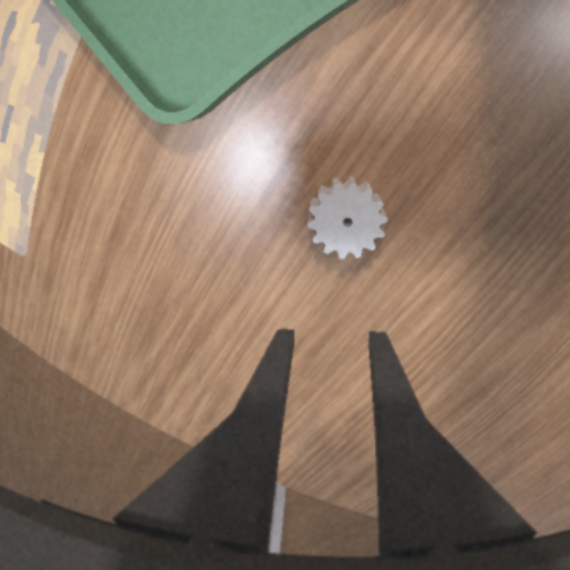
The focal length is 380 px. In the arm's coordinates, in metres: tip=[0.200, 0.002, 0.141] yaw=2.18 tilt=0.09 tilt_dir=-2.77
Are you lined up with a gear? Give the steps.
Gear: at (342, 208)
Where the gripper would land: (330, 218)
Offset right in the picture: about 0.007 m
Offset up in the picture: about 0.007 m
Picture right, in the arm's axes = (cos(yaw), sin(yaw)) = (cos(2.18), sin(2.18)) = (-0.572, 0.820)
Picture up, in the arm's axes = (-sin(yaw), cos(yaw)) = (-0.820, -0.572)
Move = offset right * picture right + offset up * picture up = 0.007 * (-0.572, 0.820) + 0.007 * (-0.820, -0.572) = (-0.010, 0.002) m
New position = tip + move = (0.200, 0.002) + (-0.010, 0.002) = (0.190, 0.004) m
Distance to move = sqrt((-0.010)^2 + 0.002^2) = 0.010 m
Lined up (within 0.02 m)? 0.010 < 0.02, so yes
